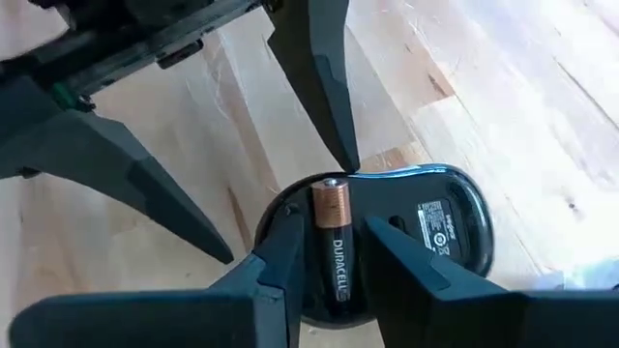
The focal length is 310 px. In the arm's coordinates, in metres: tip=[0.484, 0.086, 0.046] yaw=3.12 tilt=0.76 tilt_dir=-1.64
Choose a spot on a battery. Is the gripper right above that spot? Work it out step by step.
Battery: pixel (333, 246)
Spot straight below the gripper: (336, 232)
Gap right in the picture: about -0.001 m
Gap up in the picture: about -0.004 m
Picture right, in the arm's axes = (cos(yaw), sin(yaw)) = (cos(3.12), sin(3.12)) = (-1.000, 0.022)
Picture up, in the arm's axes = (-sin(yaw), cos(yaw)) = (-0.022, -1.000)
Move = gap right * picture right + gap up * picture up = -0.001 * (-1.000, 0.022) + (-0.004) * (-0.022, -1.000) = (0.001, 0.004) m
New position = tip + move = (0.484, 0.086) + (0.001, 0.004) = (0.485, 0.090) m
Distance to move = sqrt(0.001^2 + 0.004^2) = 0.004 m
Lined up (within 0.02 m)? 0.004 < 0.02, so yes
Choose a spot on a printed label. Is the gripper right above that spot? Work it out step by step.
Printed label: pixel (432, 222)
Spot straight below the gripper: (336, 232)
Gap right in the picture: about 0.041 m
Gap up in the picture: about 0.007 m
Picture right, in the arm's axes = (cos(yaw), sin(yaw)) = (cos(3.12), sin(3.12)) = (-1.000, 0.022)
Picture up, in the arm's axes = (-sin(yaw), cos(yaw)) = (-0.022, -1.000)
Move = gap right * picture right + gap up * picture up = 0.041 * (-1.000, 0.022) + 0.007 * (-0.022, -1.000) = (-0.041, -0.006) m
New position = tip + move = (0.484, 0.086) + (-0.041, -0.006) = (0.443, 0.080) m
Distance to move = sqrt((-0.041)^2 + (-0.006)^2) = 0.041 m
Lined up (within 0.02 m)? 0.041 >= 0.02, so no
